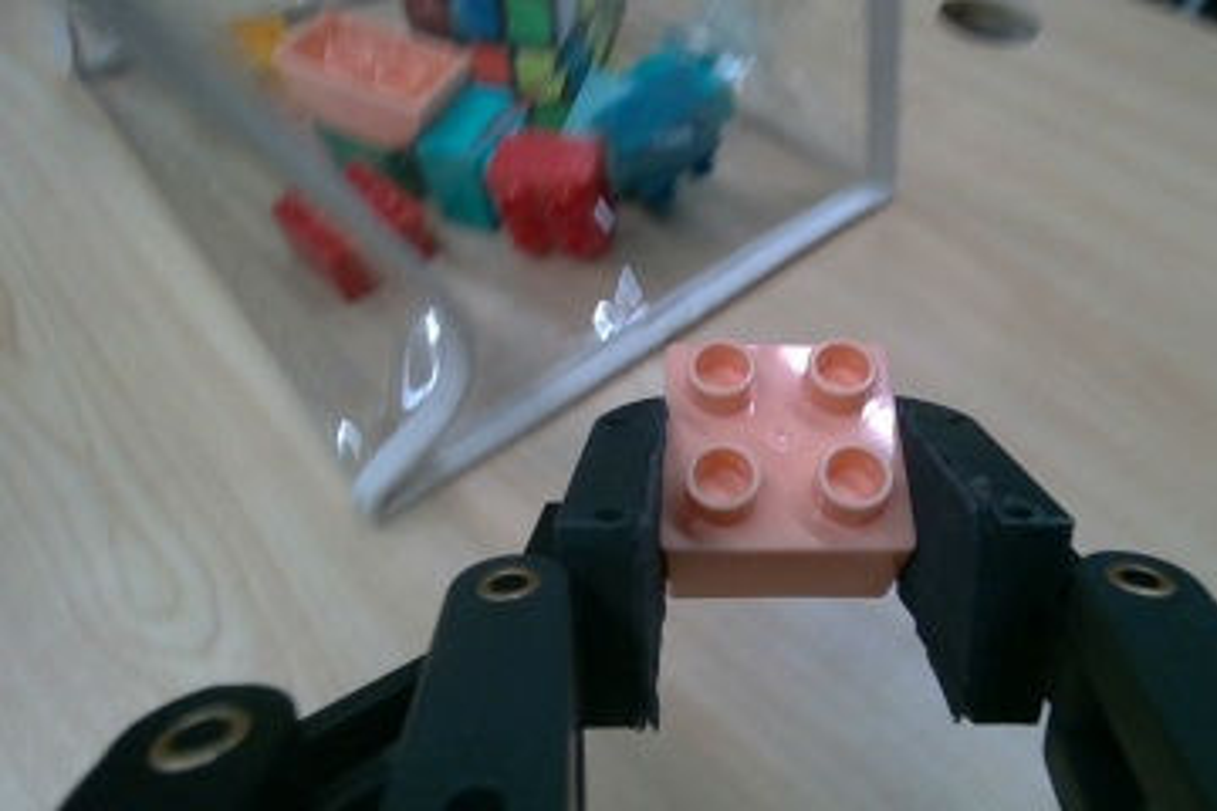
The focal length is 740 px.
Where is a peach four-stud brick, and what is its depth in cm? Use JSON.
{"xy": [782, 464], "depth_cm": 9.3}
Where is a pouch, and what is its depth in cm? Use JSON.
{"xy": [505, 305], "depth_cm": 22.6}
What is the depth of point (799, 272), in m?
0.243
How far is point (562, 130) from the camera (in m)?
0.260
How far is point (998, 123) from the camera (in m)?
0.307
